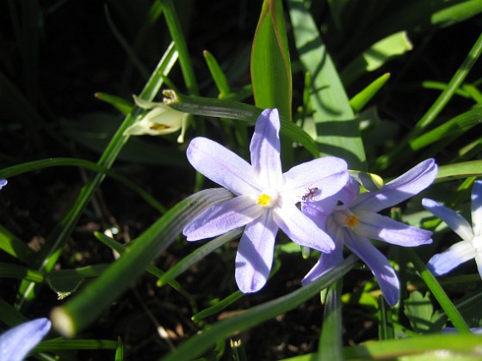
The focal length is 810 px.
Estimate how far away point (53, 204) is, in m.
0.25
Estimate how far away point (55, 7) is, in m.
0.25
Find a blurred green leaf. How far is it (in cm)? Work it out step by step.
Pixel: (132, 264)
Opposite edges: (58, 329), (223, 188)
Apparent size = √((223 − 58)² + (329 − 188)²) = 217 px
Real size ≈ 3.7 cm
Depth = focal length × real size ÷ apparent size = 810 × 3.7 ÷ 217 = 13.8 cm
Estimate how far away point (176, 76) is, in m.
0.26
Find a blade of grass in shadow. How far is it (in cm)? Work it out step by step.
Pixel: (95, 181)
Opposite edges: (18, 302), (173, 50)
Apparent size = √((173 − 18)² + (302 − 50)²) = 296 px
Real size ≈ 7.6 cm
Depth = focal length × real size ÷ apparent size = 810 × 7.6 ÷ 296 = 20.8 cm
